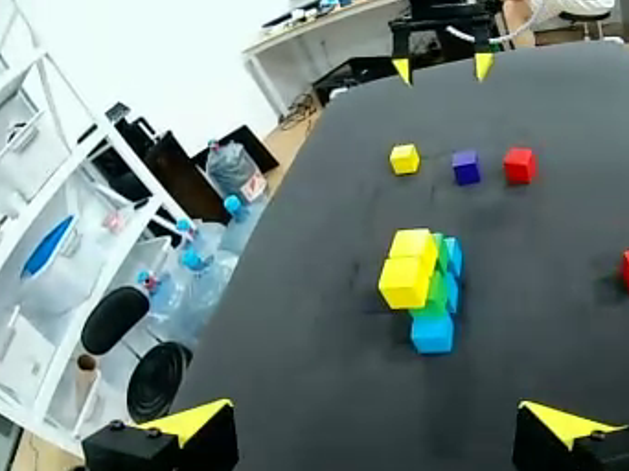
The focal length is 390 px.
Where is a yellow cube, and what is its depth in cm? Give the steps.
Location: (405, 280)
Opposite edges: (379, 283), (429, 283)
Size in pixels = 429 - 379 = 50 px
Real size ≈ 4.0 cm
Distance = focal length · real size / size in pixels = 390 · 4.0 / 50 = 31.2 cm
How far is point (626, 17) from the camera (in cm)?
193.1
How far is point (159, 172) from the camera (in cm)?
169.4
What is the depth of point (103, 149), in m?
1.425
